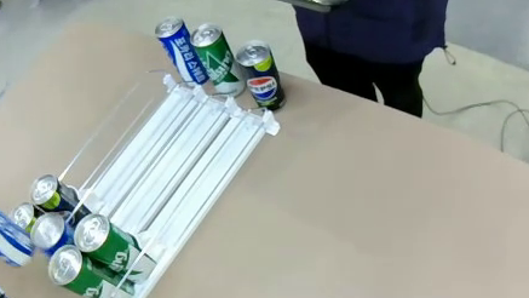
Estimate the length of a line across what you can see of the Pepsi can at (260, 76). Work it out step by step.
Physical span ~ 4.7 cm
Edges: (247, 81), (277, 70)
Span in pixels = sqrt((277 - 247)**2 + (81 - 70)**2) = 32 px
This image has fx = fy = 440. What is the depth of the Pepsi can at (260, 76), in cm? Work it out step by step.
Distance = focal length * physical span / span in pixels = 440 * 4.7 / 32 = 64.6 cm
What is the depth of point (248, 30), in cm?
215.9
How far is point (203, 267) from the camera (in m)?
0.604
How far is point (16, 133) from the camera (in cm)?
92.1
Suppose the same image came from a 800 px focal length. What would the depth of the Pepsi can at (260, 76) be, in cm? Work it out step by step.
Distance = focal length * physical span / span in pixels = 800 * 4.7 / 32 = 117.5 cm
